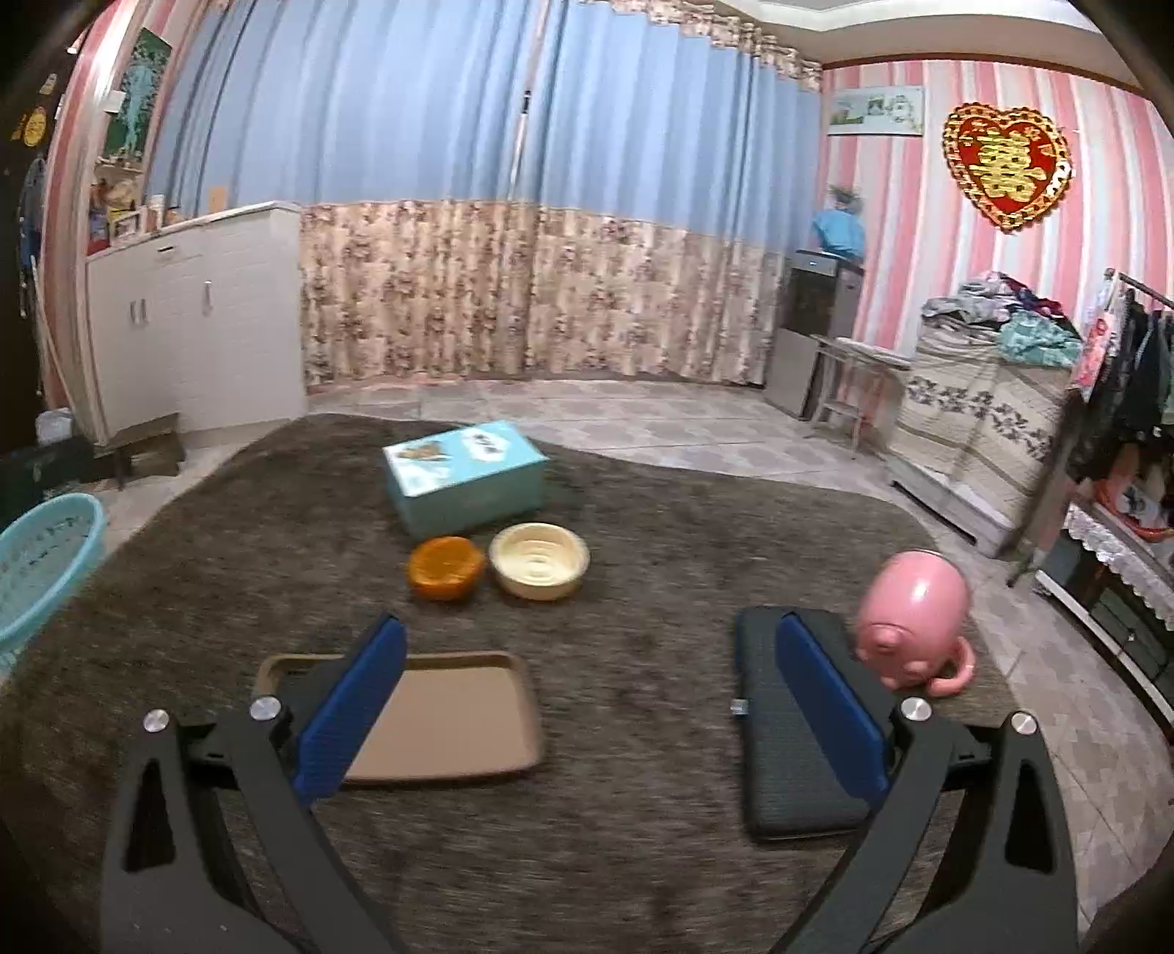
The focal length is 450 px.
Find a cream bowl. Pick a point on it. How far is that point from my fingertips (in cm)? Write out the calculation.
Where the fingertips would meet: at (591, 608), depth: about 12.9 cm
Cream bowl: at (540, 562), depth: about 29.6 cm
Ahead = object depth - fingertip depth = 29.6 - 12.9 = 16.7 cm
Right of the fingertips: about -3.2 cm
Down from the fingertips: about 1.6 cm
Straight-line distance = sqrt(ahead^2 + right^2 + down^2) = sqrt(16.7^2 + (-3.2)^2 + 1.6^2) = 17.1 cm
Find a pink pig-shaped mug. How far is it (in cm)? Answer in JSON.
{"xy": [917, 610], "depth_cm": 21.3}
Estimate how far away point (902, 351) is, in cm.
204.8
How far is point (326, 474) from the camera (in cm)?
36.4
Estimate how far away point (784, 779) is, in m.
0.165
